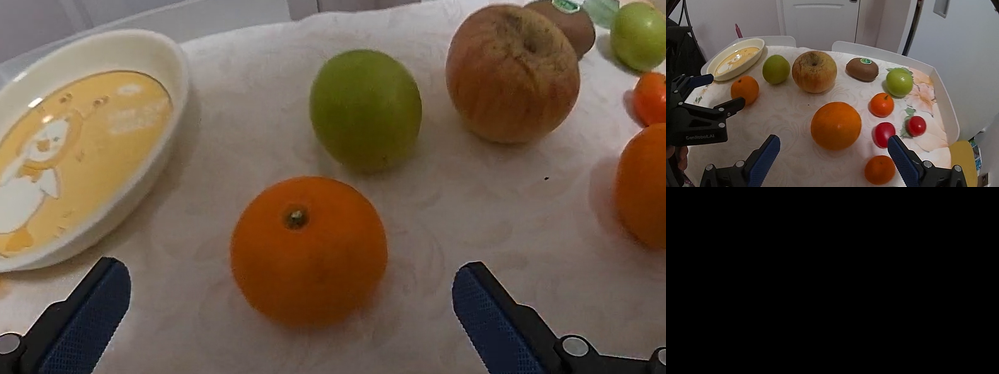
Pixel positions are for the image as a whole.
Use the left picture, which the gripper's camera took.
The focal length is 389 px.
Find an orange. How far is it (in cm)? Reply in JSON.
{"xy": [307, 252], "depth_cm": 11.9}
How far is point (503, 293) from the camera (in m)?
0.084
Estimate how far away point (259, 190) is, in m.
0.189
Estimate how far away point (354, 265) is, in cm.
12.0
